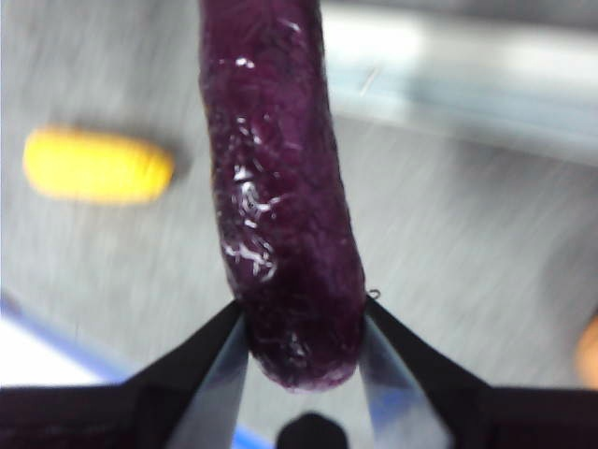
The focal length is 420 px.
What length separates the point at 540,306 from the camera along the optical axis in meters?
0.23

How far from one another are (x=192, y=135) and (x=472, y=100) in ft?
0.62

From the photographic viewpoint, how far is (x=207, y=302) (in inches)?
12.37

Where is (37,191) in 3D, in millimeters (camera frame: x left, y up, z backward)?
(241, 29, -380)

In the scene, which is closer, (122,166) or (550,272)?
(550,272)

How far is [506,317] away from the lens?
0.762ft

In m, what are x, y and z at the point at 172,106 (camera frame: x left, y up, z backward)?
(0.099, 0.086, -0.312)

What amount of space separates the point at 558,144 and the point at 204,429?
215 mm

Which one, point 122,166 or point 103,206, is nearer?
point 122,166

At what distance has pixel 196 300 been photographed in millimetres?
318

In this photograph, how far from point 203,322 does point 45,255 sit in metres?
0.18

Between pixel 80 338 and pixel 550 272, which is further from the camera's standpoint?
pixel 80 338

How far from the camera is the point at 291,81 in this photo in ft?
0.32

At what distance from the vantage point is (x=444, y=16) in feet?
0.76

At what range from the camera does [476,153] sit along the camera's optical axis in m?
0.23

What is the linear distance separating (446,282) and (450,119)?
9.3 cm

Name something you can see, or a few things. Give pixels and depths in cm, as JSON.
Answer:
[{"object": "eggplant", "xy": [279, 188], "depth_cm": 10.0}]

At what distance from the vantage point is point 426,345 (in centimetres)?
9.8
